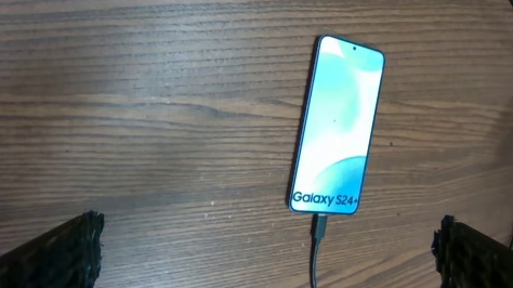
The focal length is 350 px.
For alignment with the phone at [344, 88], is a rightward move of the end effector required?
Yes

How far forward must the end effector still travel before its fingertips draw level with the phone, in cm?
22.4 cm

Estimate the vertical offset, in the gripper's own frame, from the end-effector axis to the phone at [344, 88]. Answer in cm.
Down 4.8 cm

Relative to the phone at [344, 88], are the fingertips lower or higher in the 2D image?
Lower

